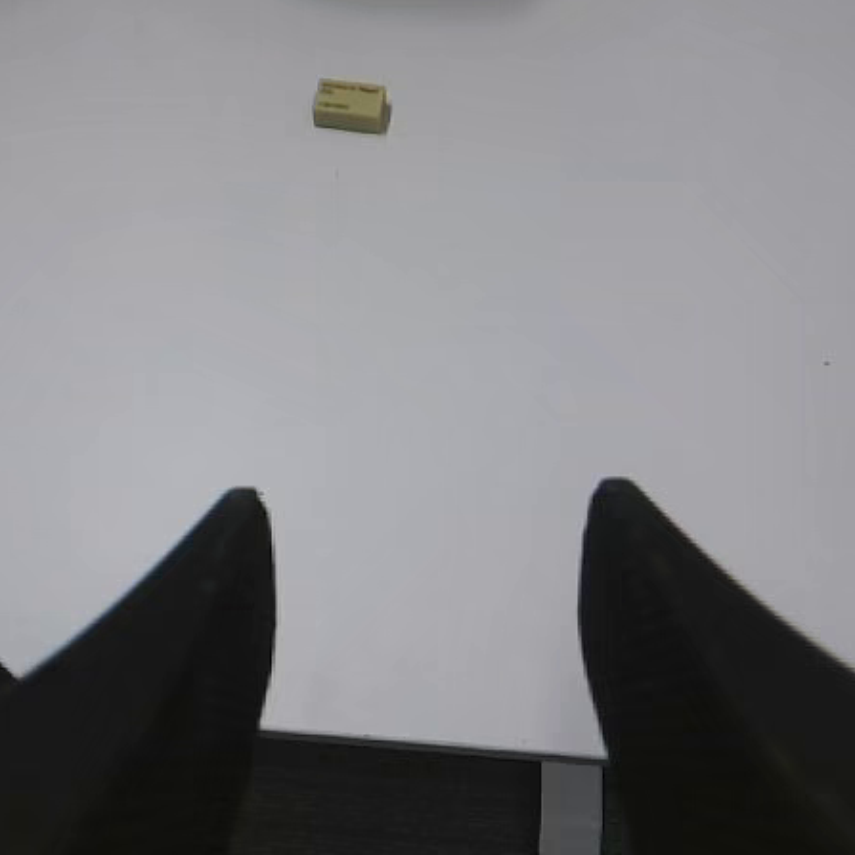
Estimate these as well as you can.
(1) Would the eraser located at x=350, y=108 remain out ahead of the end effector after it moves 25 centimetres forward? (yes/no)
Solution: yes
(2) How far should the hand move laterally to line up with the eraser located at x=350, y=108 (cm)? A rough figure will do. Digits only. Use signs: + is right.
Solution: -3
